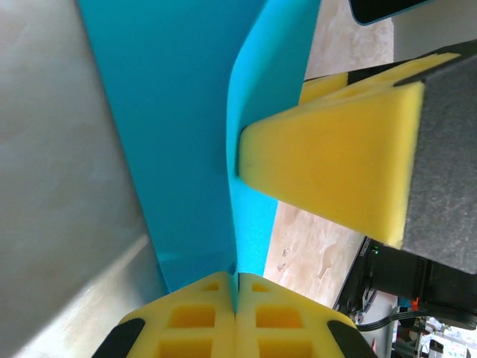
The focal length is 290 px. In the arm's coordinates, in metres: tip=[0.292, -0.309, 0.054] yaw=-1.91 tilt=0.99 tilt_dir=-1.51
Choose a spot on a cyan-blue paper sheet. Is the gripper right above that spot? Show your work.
Cyan-blue paper sheet: at (192, 70)
Spot straight below the gripper: (174, 266)
Offset right in the image ≈ -0.012 m (measured parallel to the ground, though from here the point appears right of the landing spot)
Offset up in the image ≈ 0.066 m
Image right, in the arm's axes = (cos(yaw), sin(yaw)) = (cos(-1.91), sin(-1.91)) = (-0.333, -0.943)
Image up, in the arm's axes = (-sin(yaw), cos(yaw)) = (0.943, -0.333)
Move = offset right × image right + offset up × image up = -0.012 × (-0.333, -0.943) + 0.066 × (0.943, -0.333) = (0.066, -0.011) m
Target = tip + move = (0.292, -0.309) + (0.066, -0.011) = (0.358, -0.320) m
Distance to move = √(0.066² + (-0.011)²) = 0.067 m
Lined up (within 0.02 m)? 0.067 ≥ 0.02, so no
